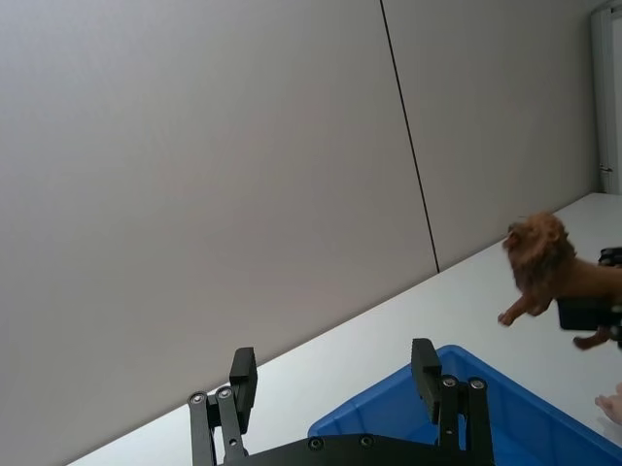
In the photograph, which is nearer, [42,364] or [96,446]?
[42,364]

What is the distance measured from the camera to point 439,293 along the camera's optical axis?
24.56 inches

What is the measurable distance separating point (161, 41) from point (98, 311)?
341 millimetres

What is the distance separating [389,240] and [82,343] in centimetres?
45.9

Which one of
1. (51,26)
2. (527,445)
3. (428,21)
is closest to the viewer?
(527,445)

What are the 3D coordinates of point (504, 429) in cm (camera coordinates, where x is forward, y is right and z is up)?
(35.3, 17.9, -18.9)

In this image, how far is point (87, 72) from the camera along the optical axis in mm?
431

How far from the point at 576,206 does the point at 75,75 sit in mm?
870

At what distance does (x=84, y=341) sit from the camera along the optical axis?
47.7cm

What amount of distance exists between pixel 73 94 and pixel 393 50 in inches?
17.00

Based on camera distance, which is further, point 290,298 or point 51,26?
point 290,298

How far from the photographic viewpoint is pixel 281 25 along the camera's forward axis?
50.3 centimetres

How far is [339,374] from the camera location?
1.677ft

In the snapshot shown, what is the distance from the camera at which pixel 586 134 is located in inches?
29.94

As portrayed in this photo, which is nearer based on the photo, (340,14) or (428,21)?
(340,14)

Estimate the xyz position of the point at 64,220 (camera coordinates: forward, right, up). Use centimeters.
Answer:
(44.8, -29.2, 0.7)

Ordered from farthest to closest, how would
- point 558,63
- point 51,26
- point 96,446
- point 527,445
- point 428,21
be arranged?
point 558,63 > point 428,21 > point 96,446 > point 51,26 > point 527,445

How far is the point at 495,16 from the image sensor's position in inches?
24.66

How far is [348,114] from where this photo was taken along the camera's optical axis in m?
0.562

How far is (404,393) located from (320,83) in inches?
16.05

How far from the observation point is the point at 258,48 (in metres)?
0.497

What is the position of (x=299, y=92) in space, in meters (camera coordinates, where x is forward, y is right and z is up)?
(0.529, -0.017, 0.185)

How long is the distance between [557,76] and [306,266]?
0.587 metres
